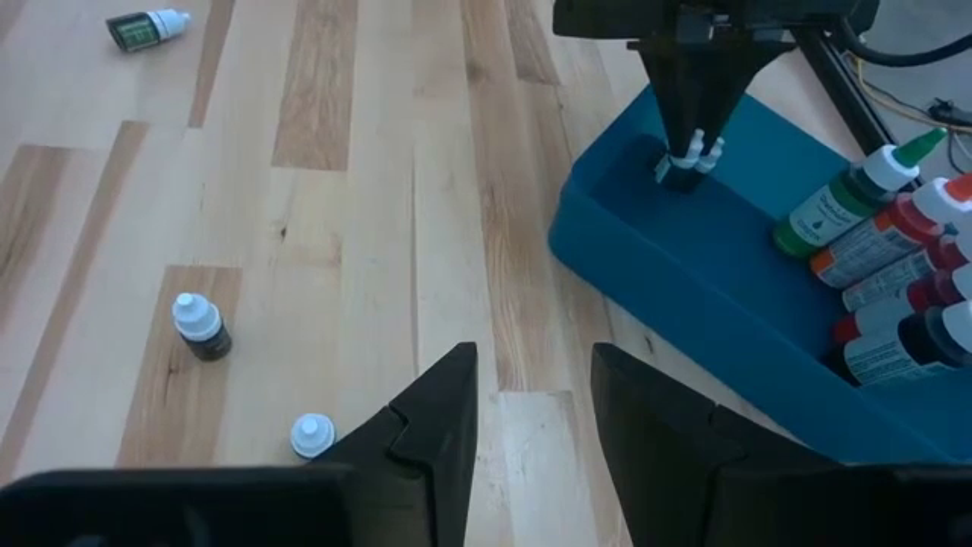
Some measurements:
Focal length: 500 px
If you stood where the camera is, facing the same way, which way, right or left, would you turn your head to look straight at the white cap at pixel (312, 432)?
left
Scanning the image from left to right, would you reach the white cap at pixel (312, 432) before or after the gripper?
before
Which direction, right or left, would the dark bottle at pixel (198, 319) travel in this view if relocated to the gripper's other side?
right
